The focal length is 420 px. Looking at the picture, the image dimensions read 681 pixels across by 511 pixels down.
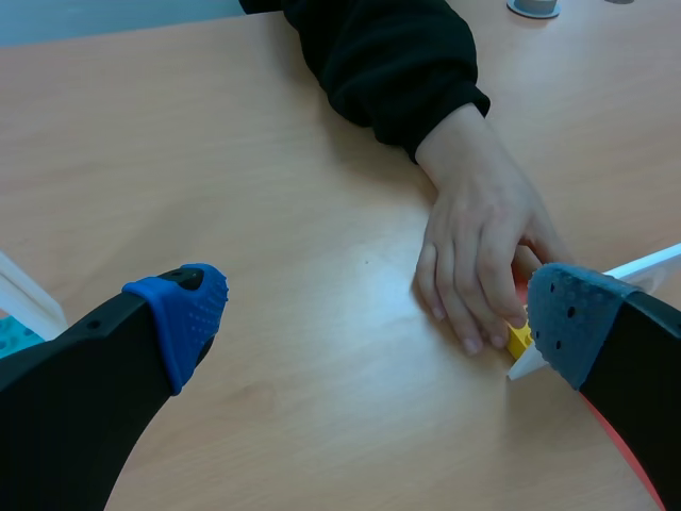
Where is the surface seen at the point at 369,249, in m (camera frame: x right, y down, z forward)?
(0.020, -0.011, 0.333)

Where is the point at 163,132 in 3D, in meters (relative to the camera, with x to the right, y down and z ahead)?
(-0.178, -0.129, 0.409)

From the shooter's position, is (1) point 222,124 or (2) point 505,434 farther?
(1) point 222,124

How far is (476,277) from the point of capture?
10.98 inches

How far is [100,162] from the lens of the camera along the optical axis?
38.3cm

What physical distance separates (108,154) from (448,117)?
1.019 ft

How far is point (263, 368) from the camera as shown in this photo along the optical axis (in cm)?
27.6

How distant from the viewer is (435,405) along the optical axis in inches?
10.43

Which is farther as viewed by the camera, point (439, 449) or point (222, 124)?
point (222, 124)

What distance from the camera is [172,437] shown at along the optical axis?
250 mm

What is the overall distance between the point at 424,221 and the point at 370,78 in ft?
0.422

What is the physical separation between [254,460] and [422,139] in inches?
10.73

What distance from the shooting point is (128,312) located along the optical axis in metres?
0.082

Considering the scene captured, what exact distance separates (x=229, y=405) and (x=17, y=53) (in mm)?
502

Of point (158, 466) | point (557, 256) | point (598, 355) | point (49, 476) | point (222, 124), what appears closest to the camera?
point (49, 476)

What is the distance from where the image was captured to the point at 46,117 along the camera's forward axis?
41.7cm

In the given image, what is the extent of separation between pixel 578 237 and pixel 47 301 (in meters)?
0.399

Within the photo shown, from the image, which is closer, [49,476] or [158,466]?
[49,476]

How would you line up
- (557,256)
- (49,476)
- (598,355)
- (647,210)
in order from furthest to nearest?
(647,210) → (557,256) → (598,355) → (49,476)

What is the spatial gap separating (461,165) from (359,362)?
167mm

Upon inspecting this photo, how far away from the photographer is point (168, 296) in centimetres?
9.1

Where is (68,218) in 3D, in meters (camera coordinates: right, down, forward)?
(-0.229, -0.037, 0.345)

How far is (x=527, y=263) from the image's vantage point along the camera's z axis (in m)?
0.325
